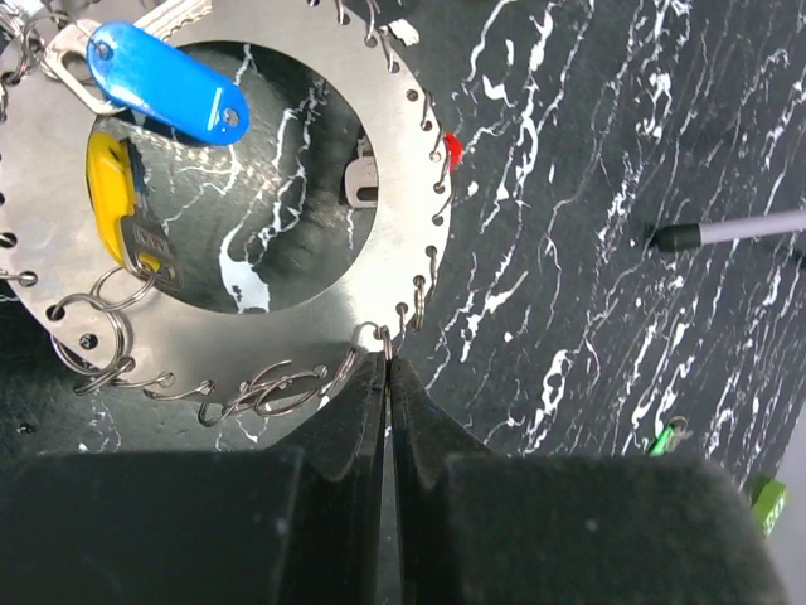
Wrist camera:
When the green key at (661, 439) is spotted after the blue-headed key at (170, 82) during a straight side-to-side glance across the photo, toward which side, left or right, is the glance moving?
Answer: Right
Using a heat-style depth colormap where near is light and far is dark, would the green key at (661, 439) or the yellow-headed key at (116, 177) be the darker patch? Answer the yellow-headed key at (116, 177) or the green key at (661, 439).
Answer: The green key
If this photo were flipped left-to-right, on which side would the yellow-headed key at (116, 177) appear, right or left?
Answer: Right
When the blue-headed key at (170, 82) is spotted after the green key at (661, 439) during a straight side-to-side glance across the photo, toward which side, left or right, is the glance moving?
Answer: Left
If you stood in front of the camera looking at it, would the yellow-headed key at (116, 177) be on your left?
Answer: No
